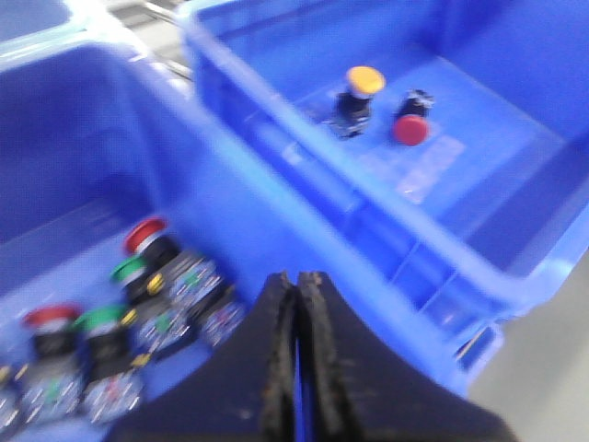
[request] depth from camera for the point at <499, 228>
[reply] 19.2 in
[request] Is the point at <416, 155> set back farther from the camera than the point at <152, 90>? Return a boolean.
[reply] true
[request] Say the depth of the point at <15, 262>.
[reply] 14.6 in
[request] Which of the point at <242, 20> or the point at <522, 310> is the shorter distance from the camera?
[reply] the point at <522, 310>
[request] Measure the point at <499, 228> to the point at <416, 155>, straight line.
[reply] 4.9 in
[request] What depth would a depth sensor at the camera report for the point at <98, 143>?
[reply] 14.7 in
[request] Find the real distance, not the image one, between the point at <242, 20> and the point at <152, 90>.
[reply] 5.3 in
